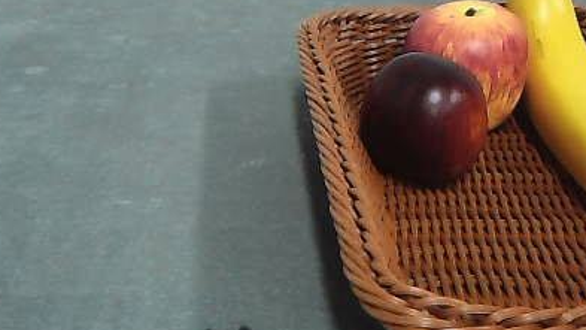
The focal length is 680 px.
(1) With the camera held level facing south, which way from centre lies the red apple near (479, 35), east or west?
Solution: west
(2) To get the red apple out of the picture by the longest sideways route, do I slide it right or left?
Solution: left
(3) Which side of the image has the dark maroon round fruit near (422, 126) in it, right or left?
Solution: right
